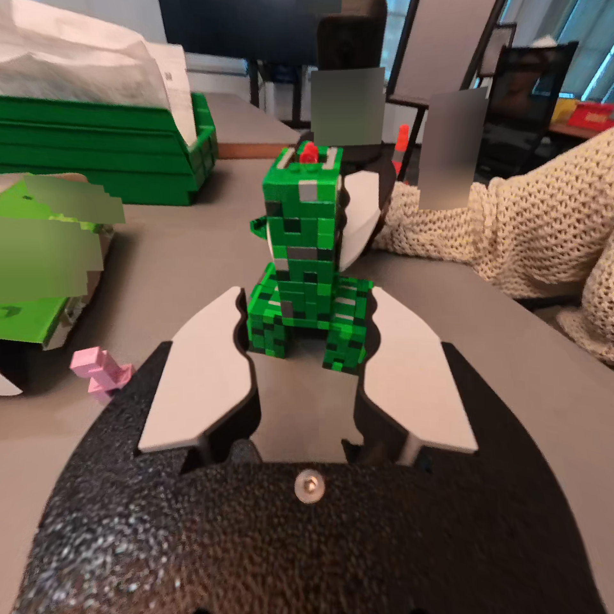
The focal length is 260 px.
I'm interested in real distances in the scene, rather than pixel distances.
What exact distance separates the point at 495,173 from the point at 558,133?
0.363 m

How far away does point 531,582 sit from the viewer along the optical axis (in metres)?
0.039

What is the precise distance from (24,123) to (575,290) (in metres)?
0.710

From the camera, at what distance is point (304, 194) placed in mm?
114

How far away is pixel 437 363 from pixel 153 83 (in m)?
0.421

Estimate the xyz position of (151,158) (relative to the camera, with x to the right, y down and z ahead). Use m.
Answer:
(-0.216, -0.206, 0.358)

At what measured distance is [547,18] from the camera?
361.0 cm

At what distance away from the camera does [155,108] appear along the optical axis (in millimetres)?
316

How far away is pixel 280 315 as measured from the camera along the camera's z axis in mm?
185

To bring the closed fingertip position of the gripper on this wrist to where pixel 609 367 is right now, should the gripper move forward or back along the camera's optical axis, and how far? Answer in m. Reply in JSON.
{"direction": "forward", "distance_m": 0.108}

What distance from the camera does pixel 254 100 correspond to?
7.540ft

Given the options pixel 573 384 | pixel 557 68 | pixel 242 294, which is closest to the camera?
pixel 242 294

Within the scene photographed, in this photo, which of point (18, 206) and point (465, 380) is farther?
point (18, 206)

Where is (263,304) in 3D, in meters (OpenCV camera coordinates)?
(-0.032, -0.002, 0.191)

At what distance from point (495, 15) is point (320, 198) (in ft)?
3.354

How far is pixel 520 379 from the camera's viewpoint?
0.218 metres

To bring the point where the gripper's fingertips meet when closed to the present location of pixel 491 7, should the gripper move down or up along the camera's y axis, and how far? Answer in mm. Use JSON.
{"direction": "up", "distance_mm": 765}

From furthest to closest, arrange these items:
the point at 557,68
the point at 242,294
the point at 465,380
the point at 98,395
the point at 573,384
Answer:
the point at 557,68 > the point at 573,384 > the point at 98,395 > the point at 242,294 > the point at 465,380

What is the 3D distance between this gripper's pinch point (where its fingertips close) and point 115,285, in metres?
0.233

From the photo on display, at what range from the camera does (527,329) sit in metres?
0.263

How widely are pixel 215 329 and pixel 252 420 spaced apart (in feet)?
0.124

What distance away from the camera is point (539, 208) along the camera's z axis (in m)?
0.293

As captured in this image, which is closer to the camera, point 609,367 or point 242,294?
point 242,294

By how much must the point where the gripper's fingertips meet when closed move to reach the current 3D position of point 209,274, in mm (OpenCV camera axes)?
(-111, -28, 148)

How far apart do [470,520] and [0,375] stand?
0.240 meters

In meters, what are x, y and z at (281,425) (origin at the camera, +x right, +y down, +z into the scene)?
(-0.018, 0.081, 0.176)

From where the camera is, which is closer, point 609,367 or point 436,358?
point 436,358
